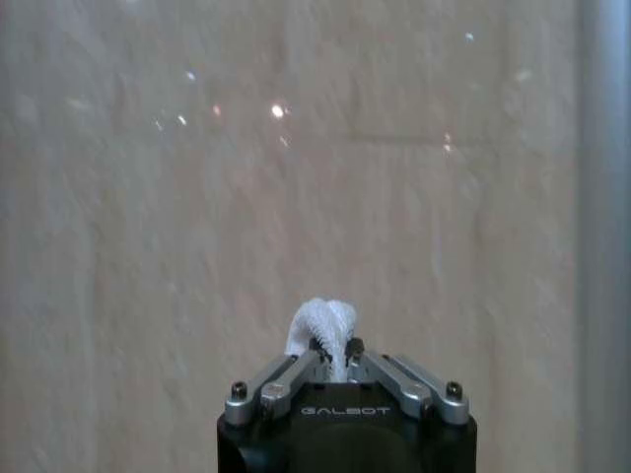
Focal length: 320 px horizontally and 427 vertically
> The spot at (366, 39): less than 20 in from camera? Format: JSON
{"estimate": true}
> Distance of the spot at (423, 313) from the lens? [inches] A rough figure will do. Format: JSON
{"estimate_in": 11}
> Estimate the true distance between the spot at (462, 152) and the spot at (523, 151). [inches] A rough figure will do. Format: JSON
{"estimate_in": 2}
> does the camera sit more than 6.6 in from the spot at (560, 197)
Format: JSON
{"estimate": true}
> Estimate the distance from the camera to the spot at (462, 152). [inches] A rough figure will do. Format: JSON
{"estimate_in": 11}
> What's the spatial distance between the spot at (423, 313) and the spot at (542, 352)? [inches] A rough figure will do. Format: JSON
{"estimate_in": 4}
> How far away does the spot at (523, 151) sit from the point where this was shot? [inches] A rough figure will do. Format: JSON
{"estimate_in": 11}
